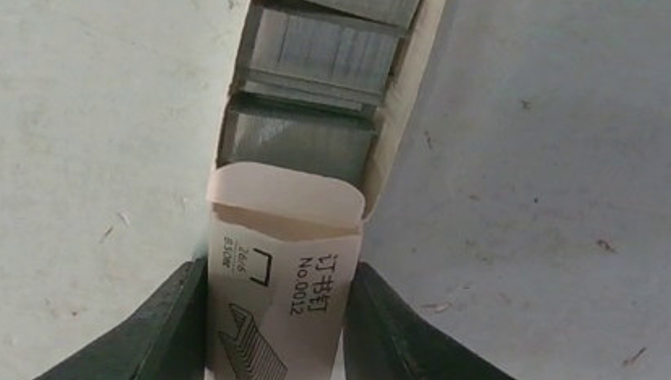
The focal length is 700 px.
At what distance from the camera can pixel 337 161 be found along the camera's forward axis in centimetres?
13.6

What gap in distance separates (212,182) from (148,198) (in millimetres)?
19

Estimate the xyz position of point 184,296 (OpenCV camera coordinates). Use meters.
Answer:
(-0.025, 0.018, 0.114)

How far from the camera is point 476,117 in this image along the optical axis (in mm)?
140

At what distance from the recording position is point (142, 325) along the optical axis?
10.0 centimetres

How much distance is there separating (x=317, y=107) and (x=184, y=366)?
5.4 centimetres

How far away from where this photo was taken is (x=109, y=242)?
14.3 centimetres

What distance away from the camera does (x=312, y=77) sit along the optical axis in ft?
0.42

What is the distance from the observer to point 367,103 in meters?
0.13

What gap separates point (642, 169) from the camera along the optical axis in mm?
152

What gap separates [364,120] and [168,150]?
0.126ft

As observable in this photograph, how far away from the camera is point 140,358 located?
0.289 ft

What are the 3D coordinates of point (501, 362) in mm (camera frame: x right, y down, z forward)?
(40, 42, 175)

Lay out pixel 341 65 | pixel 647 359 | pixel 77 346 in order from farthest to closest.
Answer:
pixel 647 359 → pixel 77 346 → pixel 341 65

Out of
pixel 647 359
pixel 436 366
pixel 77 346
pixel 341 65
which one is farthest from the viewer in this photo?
pixel 647 359

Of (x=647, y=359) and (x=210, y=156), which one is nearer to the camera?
(x=210, y=156)

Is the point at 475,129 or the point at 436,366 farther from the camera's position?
the point at 475,129

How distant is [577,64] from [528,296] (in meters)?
0.06

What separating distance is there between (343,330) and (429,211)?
32 millimetres

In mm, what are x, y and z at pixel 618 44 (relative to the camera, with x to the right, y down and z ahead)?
(53, -27, 136)

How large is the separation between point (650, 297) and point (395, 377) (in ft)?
0.36

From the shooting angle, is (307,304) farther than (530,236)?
No

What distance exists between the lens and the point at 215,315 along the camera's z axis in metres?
0.13
